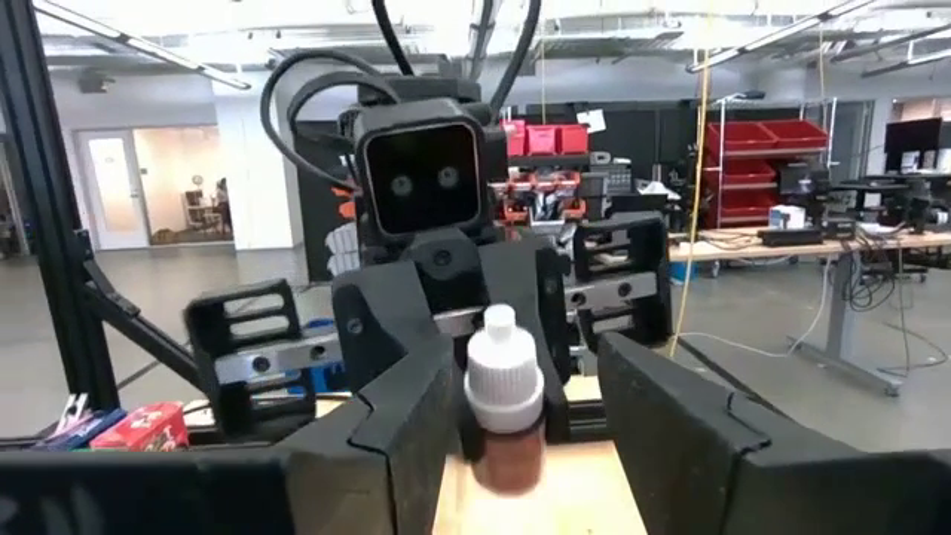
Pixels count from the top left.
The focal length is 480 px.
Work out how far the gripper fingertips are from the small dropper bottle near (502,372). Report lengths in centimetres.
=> roughly 1.3 centimetres
